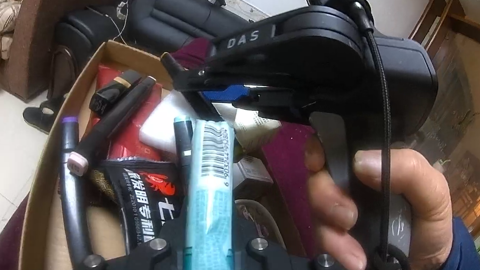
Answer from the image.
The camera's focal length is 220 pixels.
> Work out whether the shallow brown cardboard box or the purple cap @ <69, 119> is the more distant one. Answer in a sentence.
Of the shallow brown cardboard box and the purple cap @ <69, 119>, the more distant from the viewpoint is the purple cap.
> Does the pink cap @ <77, 164> or the teal cap @ <184, 141> sit farther from the camera? Answer in a sentence.
Looking at the pink cap @ <77, 164> and the teal cap @ <184, 141>, the one further back is the teal cap.
> Please report the distance between the lens and the red crayfish. Tell me briefly.
The red crayfish sits 117mm from the camera.
> Estimate depth: the barcode. Answer in a sentence.
In this image, the depth of the barcode is roughly 109mm.
